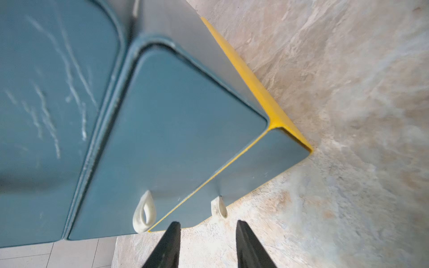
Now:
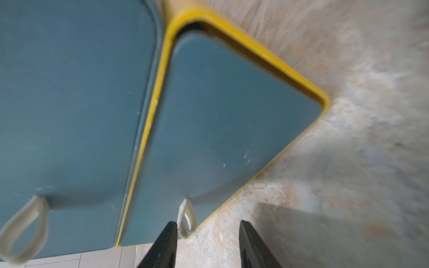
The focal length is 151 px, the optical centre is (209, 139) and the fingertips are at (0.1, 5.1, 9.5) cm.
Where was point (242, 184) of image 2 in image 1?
[252, 189]
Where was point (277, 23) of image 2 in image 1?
[284, 88]
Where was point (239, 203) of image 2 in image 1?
[248, 201]
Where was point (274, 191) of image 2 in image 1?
[275, 194]
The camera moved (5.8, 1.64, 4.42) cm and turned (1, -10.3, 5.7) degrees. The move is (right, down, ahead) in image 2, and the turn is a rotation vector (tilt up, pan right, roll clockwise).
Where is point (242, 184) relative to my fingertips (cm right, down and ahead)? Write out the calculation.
Match in image 1: (252, 189)
Lens distortion: small
Corrected for the turn = (252, 189) rotated by (-1, 10.3, -5.7) degrees = (289, 190)
Disparity in x = 289 − 242 = 47 px
Pixels from centre = 289 − 209 = 80 px
Depth = (focal length × move right − pixels from centre × move ahead) / disparity = (151 × 5.8 − 80 × 4.42) / 47 = (875.8 − 353.6) / 47 = 522.2 / 47 = 11.1 cm
Right of the camera ≈ 2.5 cm
Down from the camera ≈ 3.1 cm
From the fingertips = (right, down, depth) − fingertips = (2.5, 3.1, 11.1) − (0.1, 5.1, 9.5) = (2.4, -2.0, 1.6) cm
If I closed now, would that point be between the fingertips? no
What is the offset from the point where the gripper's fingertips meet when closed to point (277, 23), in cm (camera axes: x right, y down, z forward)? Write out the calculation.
Match in image 1: (284, 88)
Lens distortion: small
Corrected for the turn = (284, 88) rotated by (-1, 10.3, -5.7) degrees = (315, 76)
Disparity in y = 76 − 23 = 53 px
Pixels from centre = 76 − 139 = -63 px
Depth = (focal length × move down − pixels from centre × move ahead) / disparity = (151 × 1.64 − (-63) × 4.42) / 53 = (247.64 − (-278.46)) / 53 = 526.1 / 53 = 9.9 cm
Right of the camera ≈ 4.5 cm
Down from the camera ≈ -7.1 cm
From the fingertips = (right, down, depth) − fingertips = (4.5, -7.1, 9.9) − (0.1, 5.1, 9.5) = (4.4, -12.2, 0.4) cm
If I closed now, would that point be between the fingertips? no
